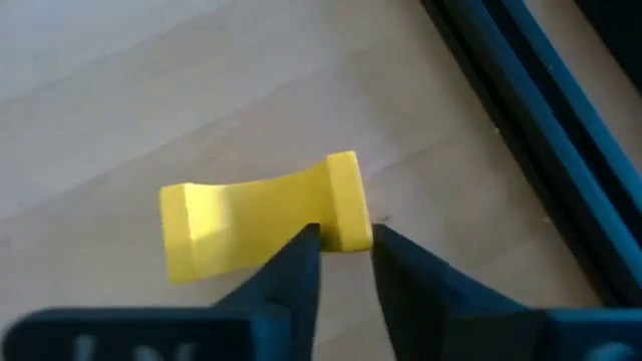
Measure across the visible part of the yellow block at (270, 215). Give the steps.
Real size: about 6.2 cm
Edges: (165, 235), (364, 199)
Size in pixels = sqrt((364 - 165)^2 + (235 - 199)^2) = 202 px
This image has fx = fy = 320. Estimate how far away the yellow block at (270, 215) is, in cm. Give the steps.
Distance from the camera = focal length * real size / size in pixels = 320 * 6.2 / 202 = 9.8 cm
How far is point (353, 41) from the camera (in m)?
0.131
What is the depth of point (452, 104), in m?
0.122
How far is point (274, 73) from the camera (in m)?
0.132
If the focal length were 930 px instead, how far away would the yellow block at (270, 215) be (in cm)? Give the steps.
Distance from the camera = focal length * real size / size in pixels = 930 * 6.2 / 202 = 28.5 cm
